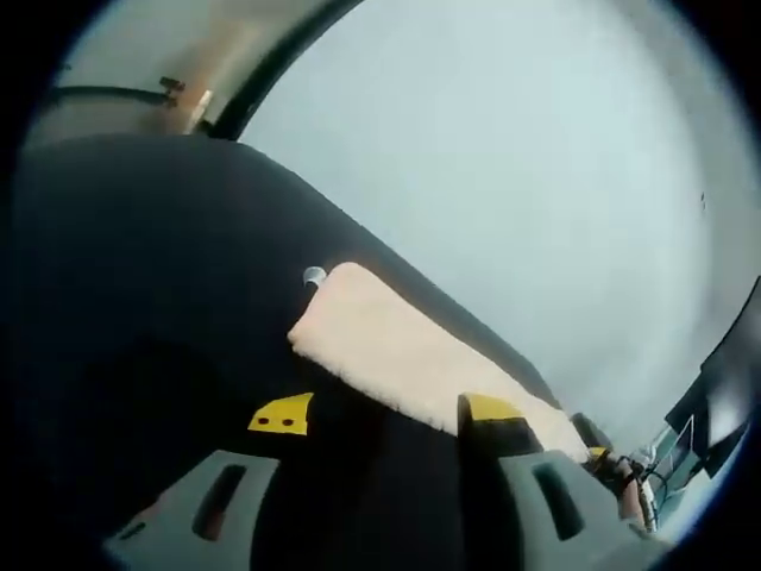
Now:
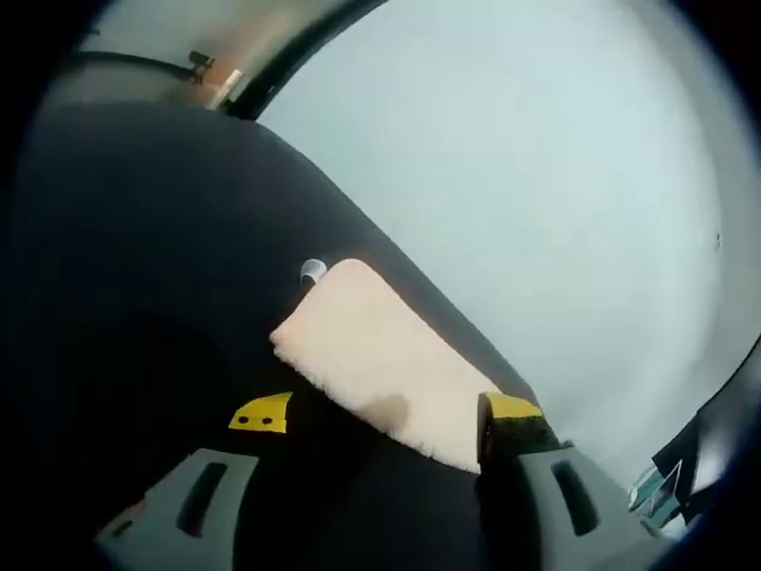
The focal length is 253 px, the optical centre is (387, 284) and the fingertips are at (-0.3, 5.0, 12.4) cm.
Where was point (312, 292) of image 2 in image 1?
[317, 294]
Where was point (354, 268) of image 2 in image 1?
[352, 270]
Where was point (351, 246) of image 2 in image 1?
[346, 251]
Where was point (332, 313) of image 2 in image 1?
[341, 312]
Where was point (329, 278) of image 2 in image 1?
[331, 281]
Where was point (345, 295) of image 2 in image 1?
[347, 295]
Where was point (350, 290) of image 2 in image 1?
[351, 290]
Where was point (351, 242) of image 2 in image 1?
[345, 247]
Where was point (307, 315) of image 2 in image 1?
[316, 315]
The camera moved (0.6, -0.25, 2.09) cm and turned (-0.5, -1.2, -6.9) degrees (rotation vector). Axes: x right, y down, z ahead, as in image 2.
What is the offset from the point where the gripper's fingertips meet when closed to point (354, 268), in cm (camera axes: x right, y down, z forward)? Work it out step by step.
In image 1: (352, 270)
Lens distortion: small
With the camera's turn undone = (352, 270) rotated by (0.5, 1.2, 6.9) degrees = (359, 264)
Shift in x = 359 − 354 = 5 px, too small to triangulate
Estimated depth ≈ 26.0 cm
Right of the camera = (x − centre x) × depth ÷ focal length = (354 − 387) × 26.0 ÷ 253 = -3.4 cm
Down from the camera = (y − centre y) × depth ÷ focal length = (268 − 284) × 26.0 ÷ 253 = -1.6 cm
Offset = (right, down, depth) − fingertips = (-3.4, -1.6, 26.0) − (-0.3, 5.0, 12.4) = (-3.1, -6.6, 13.6) cm
Is that point where the fingertips would close? no
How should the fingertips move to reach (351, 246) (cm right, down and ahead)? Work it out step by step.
In image 1: (346, 251)
Lens distortion: small
With the camera's turn undone = (346, 251) rotated by (0.5, 1.2, 6.9) degrees = (356, 244)
Shift in x = 356 − 351 = 5 px, too small to triangulate
Estimated depth ≈ 33.3 cm
Right of the camera = (x − centre x) × depth ÷ focal length = (351 − 387) × 33.3 ÷ 253 = -4.7 cm
Down from the camera = (y − centre y) × depth ÷ focal length = (246 − 284) × 33.3 ÷ 253 = -5.0 cm
Offset = (right, down, depth) − fingertips = (-4.7, -5.0, 33.3) − (-0.3, 5.0, 12.4) = (-4.4, -10.0, 20.9) cm
Is that point where the fingertips would close? no
